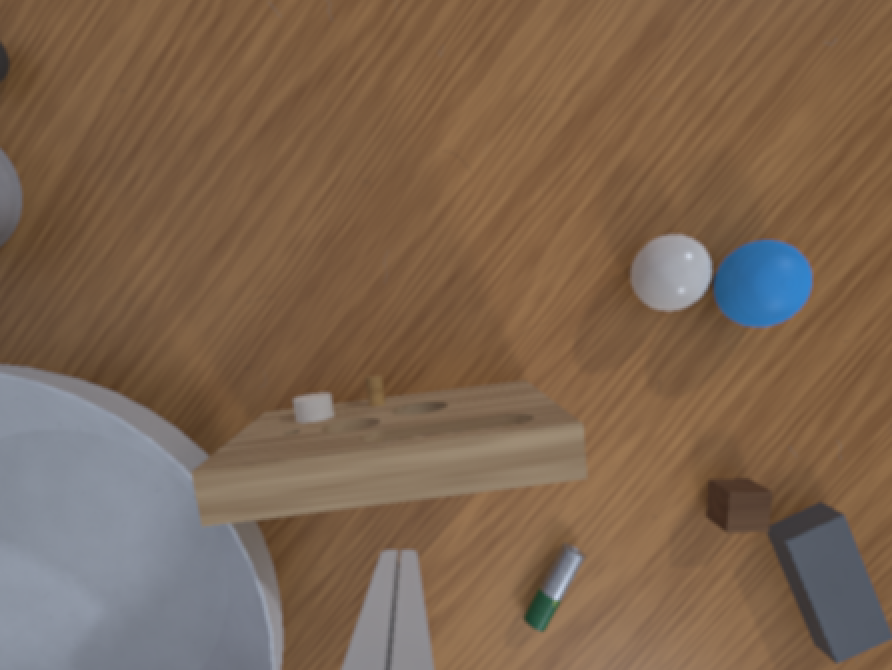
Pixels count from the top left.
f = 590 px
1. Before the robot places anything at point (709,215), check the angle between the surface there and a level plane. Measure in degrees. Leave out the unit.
0
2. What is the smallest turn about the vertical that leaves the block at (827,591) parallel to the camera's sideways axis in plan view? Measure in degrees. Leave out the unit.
63
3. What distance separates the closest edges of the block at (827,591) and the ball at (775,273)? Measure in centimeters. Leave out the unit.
11.4
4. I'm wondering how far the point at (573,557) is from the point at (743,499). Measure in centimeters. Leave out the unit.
9.4
